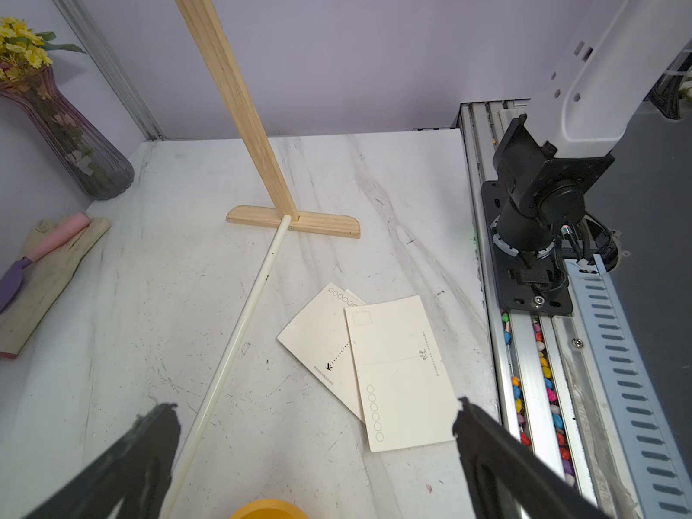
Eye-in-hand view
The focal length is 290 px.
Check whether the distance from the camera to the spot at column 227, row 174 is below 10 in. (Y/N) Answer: N
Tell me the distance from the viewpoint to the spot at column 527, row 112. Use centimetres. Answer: The spot at column 527, row 112 sits about 29.2 cm away.
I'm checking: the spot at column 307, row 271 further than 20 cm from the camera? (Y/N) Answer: Y
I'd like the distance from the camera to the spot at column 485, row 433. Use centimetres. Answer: I'd estimate 8.4 cm.
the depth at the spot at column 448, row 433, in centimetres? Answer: 29.2 cm, roughly.
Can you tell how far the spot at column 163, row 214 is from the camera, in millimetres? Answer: I'd say 506 mm.
